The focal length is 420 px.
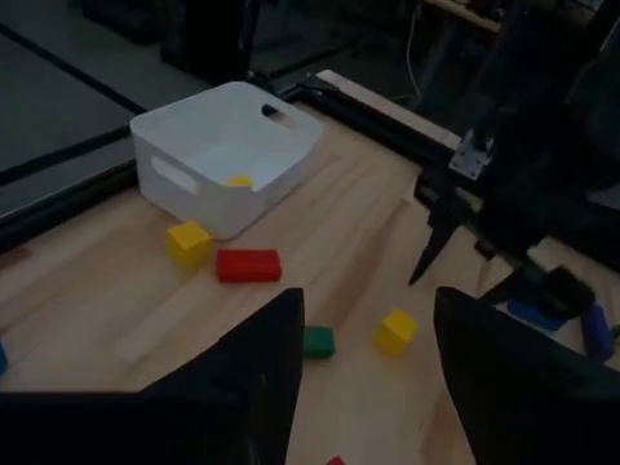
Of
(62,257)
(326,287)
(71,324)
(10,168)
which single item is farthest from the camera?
(10,168)

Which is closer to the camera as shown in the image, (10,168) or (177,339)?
(177,339)

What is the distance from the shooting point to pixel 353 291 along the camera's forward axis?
0.443 m

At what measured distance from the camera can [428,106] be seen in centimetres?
296.5

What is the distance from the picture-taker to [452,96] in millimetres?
3072

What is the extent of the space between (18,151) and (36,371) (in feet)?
5.751

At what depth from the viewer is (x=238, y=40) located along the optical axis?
2.312 meters

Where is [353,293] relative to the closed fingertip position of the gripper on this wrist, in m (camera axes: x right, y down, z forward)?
(0.030, 0.045, 0.331)

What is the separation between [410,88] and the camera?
127.32 inches

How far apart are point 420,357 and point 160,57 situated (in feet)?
8.858

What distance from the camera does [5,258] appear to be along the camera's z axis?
0.364m

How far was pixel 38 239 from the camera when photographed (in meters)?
0.387

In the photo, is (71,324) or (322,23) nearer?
(71,324)

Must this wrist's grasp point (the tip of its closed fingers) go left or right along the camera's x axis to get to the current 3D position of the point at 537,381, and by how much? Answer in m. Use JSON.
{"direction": "right", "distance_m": 0.017}

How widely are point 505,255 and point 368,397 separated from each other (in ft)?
0.572

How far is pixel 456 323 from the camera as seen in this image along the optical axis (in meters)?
0.088

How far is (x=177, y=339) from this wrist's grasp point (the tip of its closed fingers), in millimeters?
282

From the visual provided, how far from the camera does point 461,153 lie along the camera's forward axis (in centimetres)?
71.1

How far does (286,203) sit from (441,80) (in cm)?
297.1

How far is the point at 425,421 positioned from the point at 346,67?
320.5 centimetres

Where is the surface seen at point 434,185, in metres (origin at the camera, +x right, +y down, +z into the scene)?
(0.118, -0.044, 0.388)

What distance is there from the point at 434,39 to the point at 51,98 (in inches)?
100.80

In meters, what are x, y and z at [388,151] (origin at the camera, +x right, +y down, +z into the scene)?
(0.130, -0.133, 0.687)

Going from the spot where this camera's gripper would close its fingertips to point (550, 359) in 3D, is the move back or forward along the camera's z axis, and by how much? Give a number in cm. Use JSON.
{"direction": "back", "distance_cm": 4.4}

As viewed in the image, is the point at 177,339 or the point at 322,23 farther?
the point at 322,23

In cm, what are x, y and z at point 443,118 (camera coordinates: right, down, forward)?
(94.4, -80.5, 289.9)

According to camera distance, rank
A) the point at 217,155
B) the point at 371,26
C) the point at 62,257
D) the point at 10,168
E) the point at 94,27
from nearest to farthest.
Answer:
1. the point at 62,257
2. the point at 217,155
3. the point at 10,168
4. the point at 94,27
5. the point at 371,26
